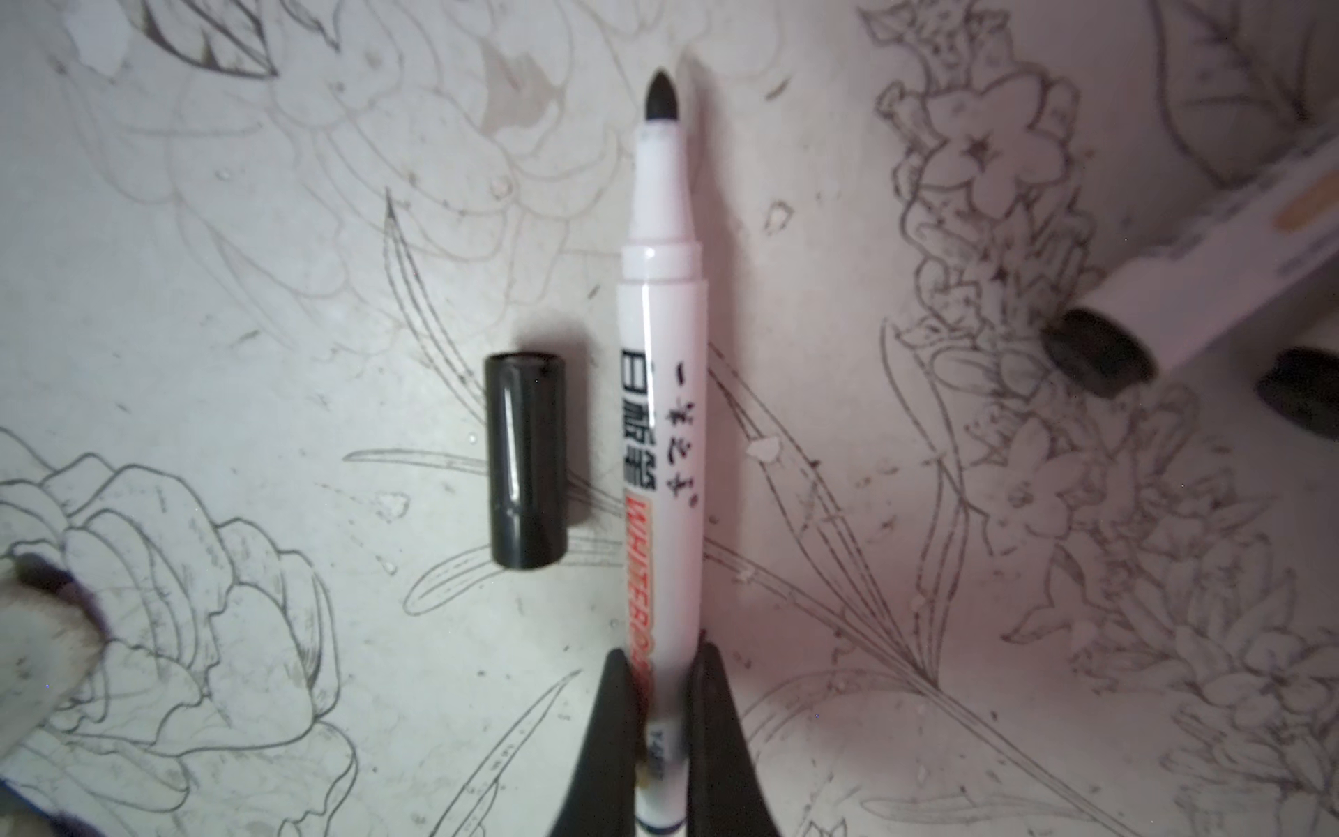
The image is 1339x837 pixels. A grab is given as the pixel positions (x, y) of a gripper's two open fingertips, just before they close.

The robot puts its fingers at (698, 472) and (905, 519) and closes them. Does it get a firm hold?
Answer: No

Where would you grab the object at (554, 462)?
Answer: [[441, 445], [634, 453]]

